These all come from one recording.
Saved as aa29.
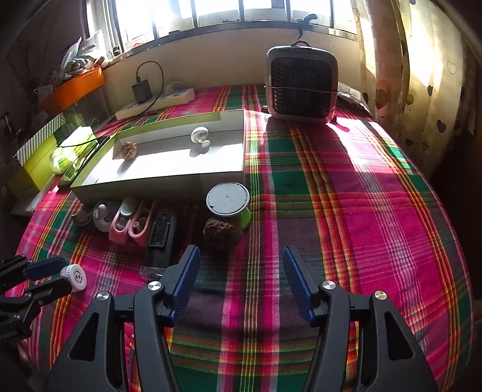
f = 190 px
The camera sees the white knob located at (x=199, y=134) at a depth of 24.6 cm.
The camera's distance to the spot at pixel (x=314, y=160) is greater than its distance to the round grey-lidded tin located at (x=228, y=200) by 7.3 cm.
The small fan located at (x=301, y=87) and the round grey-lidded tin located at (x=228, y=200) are 21.8 cm apart.
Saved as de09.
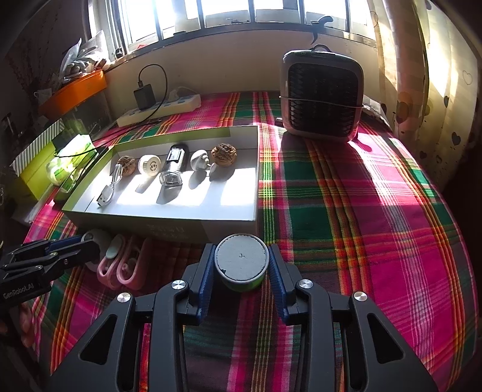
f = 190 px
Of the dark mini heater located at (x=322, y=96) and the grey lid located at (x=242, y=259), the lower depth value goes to the grey lid.
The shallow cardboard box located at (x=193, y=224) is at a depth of 13.0 cm.
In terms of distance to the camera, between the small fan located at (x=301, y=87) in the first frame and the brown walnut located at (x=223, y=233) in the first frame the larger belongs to the small fan.
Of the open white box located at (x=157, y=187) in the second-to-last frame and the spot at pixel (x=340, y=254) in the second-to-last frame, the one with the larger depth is the open white box located at (x=157, y=187) in the second-to-last frame.
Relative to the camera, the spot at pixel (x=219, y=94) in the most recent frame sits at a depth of 47.4 cm.
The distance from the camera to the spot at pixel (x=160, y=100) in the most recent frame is 49.6 cm.
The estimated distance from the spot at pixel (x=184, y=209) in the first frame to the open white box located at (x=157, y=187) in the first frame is 3.6 cm.
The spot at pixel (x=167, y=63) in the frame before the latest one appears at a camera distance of 43.9 cm.
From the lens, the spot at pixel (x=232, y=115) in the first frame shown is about 25.6 cm away.
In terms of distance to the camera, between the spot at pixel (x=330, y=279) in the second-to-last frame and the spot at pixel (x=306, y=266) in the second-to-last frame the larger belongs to the spot at pixel (x=330, y=279) in the second-to-last frame.
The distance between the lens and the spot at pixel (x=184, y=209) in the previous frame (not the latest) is 18.2 cm.
